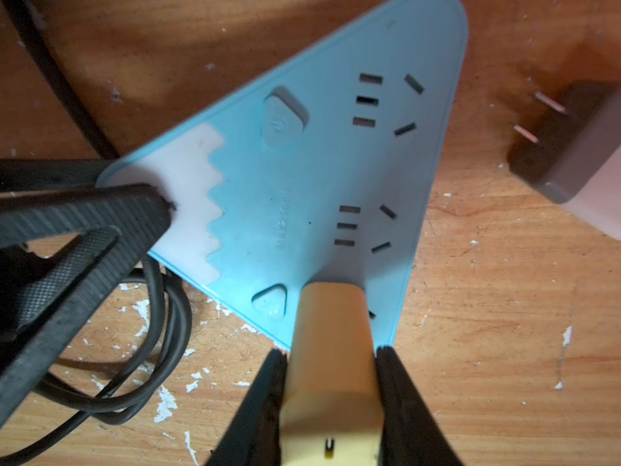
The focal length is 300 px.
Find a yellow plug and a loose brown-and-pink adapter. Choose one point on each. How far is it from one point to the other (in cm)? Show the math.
Yellow plug: at (330, 318), depth ~ 9.4 cm
Loose brown-and-pink adapter: at (603, 157), depth ~ 10.3 cm
Gap in the image plane ~ 10.6 cm
Depth gap = 10.3 - 9.4 = 0.9 cm
Total distance = sqrt(gap in the image plane**2 + depth gap**2) = sqrt(10.6**2 + 0.9**2) = 10.6 cm
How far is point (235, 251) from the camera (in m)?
0.110
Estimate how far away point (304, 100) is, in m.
0.093
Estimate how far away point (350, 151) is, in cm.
9.7
